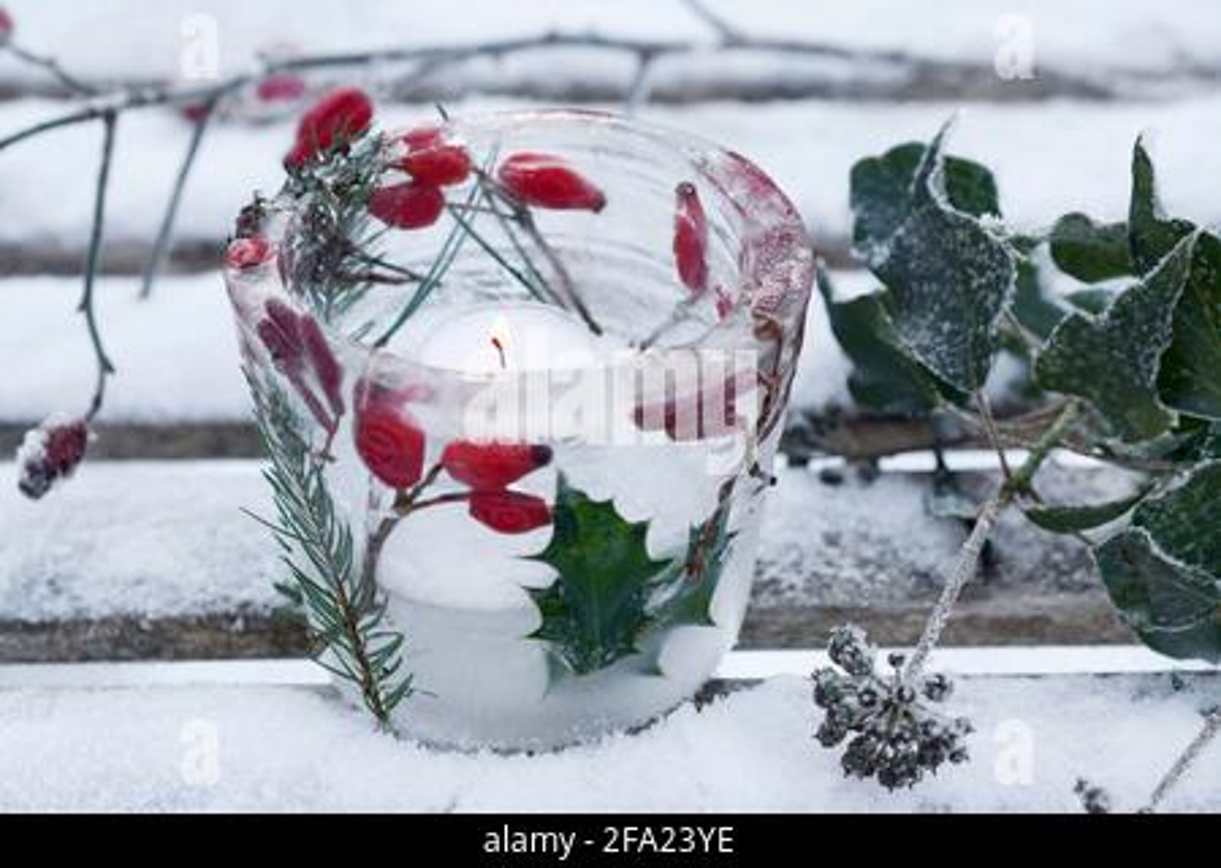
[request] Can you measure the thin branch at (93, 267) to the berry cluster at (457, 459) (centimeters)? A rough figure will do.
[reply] 18cm
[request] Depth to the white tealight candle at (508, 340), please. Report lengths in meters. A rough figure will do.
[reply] 0.73m
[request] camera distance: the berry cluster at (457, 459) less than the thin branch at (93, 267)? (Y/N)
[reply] Y
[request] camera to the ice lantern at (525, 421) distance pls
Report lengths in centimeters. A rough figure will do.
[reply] 67cm
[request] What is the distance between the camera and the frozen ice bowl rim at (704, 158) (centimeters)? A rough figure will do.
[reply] 73cm
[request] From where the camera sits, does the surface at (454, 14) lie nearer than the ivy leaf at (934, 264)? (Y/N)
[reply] N
